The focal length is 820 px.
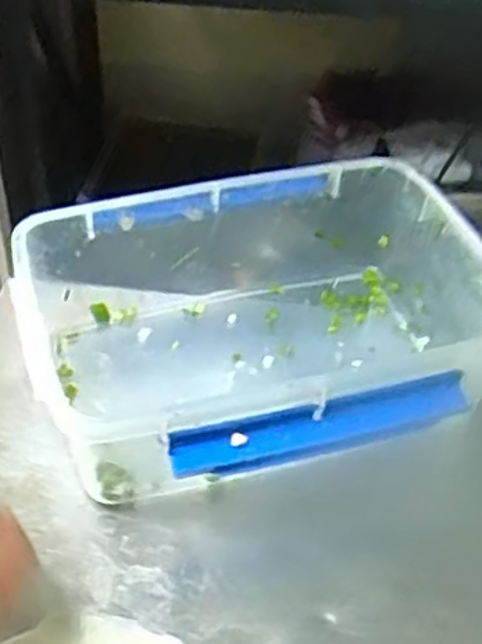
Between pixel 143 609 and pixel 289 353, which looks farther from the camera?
pixel 289 353

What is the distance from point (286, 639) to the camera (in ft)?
1.497

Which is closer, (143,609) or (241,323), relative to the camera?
(143,609)

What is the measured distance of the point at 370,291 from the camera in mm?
663

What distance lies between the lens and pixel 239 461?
0.467m

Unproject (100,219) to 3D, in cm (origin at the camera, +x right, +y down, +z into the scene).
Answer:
(-10.0, -7.2, 58.6)

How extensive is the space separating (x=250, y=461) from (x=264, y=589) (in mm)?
80

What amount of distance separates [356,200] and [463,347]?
7.46 inches

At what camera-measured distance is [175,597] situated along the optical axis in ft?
1.547

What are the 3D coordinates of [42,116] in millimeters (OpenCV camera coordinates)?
(-374, -384, 1564)

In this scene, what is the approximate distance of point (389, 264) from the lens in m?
0.675

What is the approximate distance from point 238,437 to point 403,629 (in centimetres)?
14.8

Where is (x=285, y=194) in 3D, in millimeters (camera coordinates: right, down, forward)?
(33, -95, 633)

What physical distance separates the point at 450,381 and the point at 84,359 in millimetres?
257

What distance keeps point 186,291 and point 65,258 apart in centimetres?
10.5

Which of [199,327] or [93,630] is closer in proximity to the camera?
[93,630]

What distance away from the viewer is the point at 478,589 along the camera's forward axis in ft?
1.643

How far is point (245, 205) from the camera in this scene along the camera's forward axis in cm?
62.7

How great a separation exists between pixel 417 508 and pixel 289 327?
16.8 cm

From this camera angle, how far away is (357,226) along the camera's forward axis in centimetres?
66.2

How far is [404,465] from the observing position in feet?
1.911
